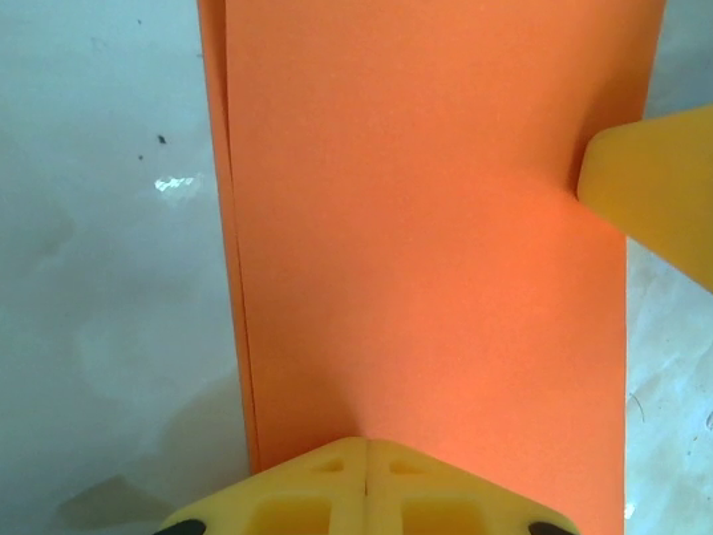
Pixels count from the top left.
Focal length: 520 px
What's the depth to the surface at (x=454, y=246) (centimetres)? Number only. 9.6
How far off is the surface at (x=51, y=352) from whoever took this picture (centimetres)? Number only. 6.6
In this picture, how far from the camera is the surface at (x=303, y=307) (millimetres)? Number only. 83
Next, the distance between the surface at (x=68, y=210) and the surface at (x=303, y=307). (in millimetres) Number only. 35
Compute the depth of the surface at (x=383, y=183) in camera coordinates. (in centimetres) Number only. 8.6
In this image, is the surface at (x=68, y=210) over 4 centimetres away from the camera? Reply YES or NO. YES
